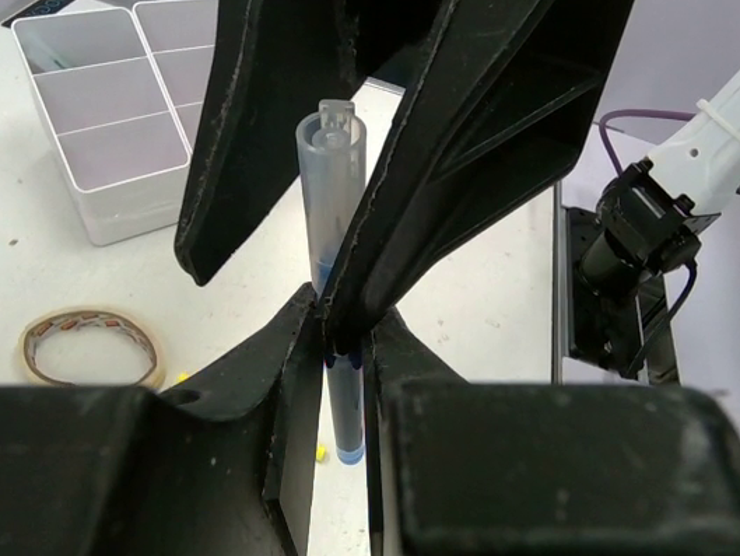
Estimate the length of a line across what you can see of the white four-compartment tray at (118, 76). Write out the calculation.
Physical size ≈ 19.8 cm
Edge pixels: (114, 9), (144, 231)
Apparent size = sqrt((144 - 114)^2 + (231 - 9)^2) = 224 px
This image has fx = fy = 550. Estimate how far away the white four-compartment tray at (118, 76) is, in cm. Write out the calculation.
Depth = focal length * physical size / apparent size = 550 * 19.8 / 224 = 48.6 cm
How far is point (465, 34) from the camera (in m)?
0.086
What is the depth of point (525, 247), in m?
0.589
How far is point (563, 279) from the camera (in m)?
0.558
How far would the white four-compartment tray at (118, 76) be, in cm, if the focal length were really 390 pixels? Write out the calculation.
Depth = focal length * physical size / apparent size = 390 * 19.8 / 224 = 34.5 cm
